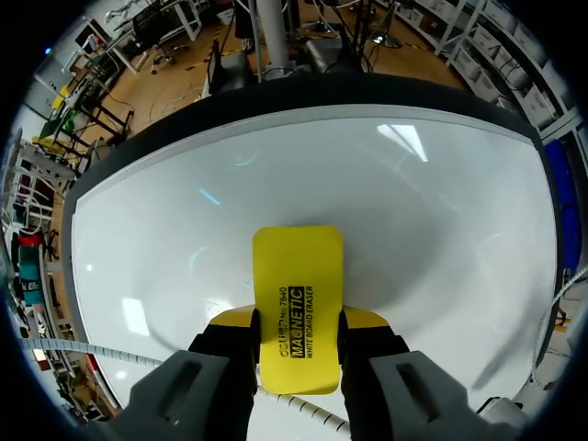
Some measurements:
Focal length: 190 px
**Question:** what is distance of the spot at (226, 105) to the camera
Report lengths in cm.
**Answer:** 15.3

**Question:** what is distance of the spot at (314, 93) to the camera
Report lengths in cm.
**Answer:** 14.7

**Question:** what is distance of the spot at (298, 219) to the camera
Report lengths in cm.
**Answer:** 12.9

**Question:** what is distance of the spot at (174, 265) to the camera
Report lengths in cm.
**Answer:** 13.1

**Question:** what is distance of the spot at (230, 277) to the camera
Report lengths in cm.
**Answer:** 12.7

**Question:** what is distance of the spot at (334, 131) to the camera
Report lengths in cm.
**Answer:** 13.7

